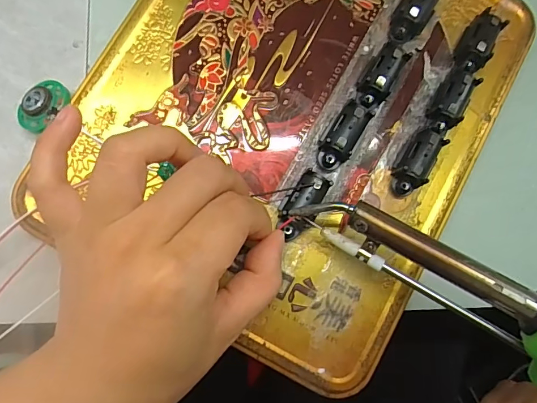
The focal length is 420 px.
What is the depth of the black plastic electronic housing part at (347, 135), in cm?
20.8
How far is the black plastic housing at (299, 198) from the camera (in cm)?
20.1
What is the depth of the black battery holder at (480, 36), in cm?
22.1
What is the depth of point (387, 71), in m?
0.206
